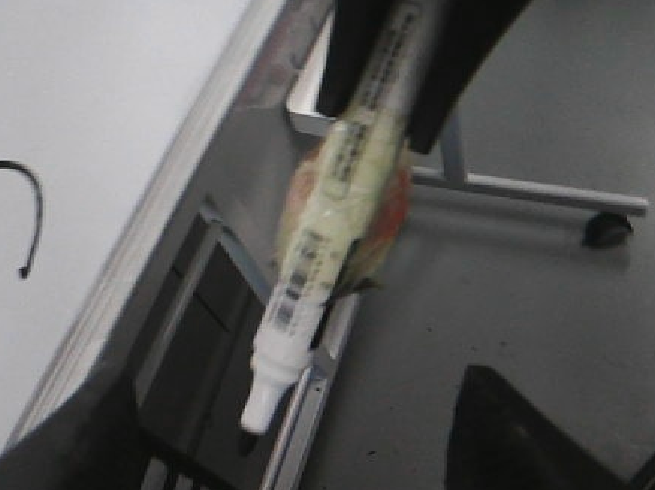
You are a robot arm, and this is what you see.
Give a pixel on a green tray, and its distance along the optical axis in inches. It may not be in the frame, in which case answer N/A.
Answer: N/A
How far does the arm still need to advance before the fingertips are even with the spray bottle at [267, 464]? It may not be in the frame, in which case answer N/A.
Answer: N/A
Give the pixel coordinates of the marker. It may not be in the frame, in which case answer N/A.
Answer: [332, 221]
